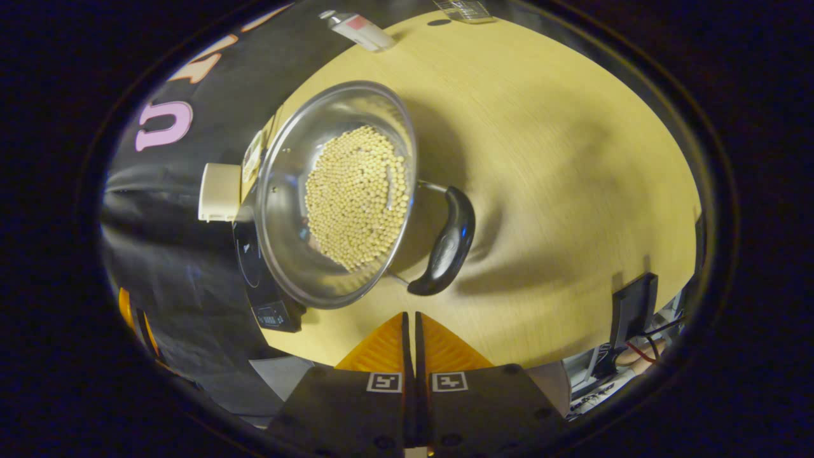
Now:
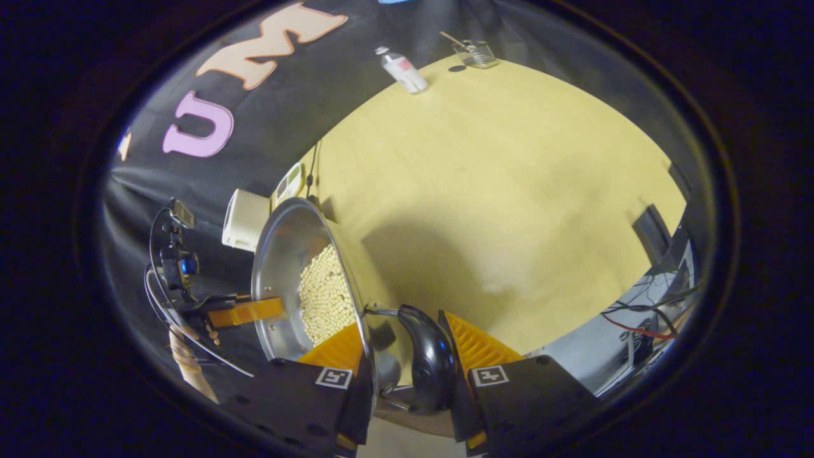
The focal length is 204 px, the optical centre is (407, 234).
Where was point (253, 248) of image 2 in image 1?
[228, 217]
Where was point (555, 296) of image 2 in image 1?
[470, 337]
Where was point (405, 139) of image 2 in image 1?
hidden
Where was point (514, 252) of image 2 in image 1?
hidden
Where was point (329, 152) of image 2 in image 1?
[285, 121]
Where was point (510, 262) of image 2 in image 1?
hidden
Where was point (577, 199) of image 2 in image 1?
[544, 230]
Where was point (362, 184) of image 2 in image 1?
hidden
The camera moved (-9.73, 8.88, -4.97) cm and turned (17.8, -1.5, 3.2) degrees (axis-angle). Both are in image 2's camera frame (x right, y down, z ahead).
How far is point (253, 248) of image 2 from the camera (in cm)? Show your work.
In image 1: (228, 217)
Lens distortion: too large to triangulate
Depth ≈ 59.7 cm
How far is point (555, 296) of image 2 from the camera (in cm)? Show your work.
In image 1: (470, 337)
Lens distortion: too large to triangulate
Depth ≈ 18.8 cm
